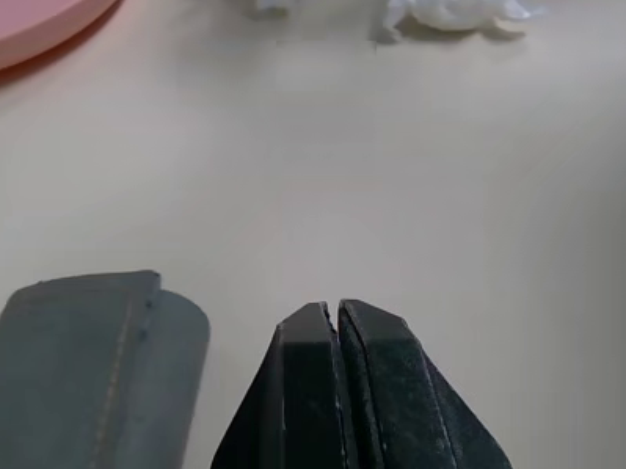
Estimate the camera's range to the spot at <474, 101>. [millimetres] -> 250
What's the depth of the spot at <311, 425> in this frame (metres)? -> 0.065
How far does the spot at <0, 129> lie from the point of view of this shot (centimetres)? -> 26.9
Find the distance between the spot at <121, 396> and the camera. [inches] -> 5.6
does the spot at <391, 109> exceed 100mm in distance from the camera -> Yes
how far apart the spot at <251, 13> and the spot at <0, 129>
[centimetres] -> 13.0
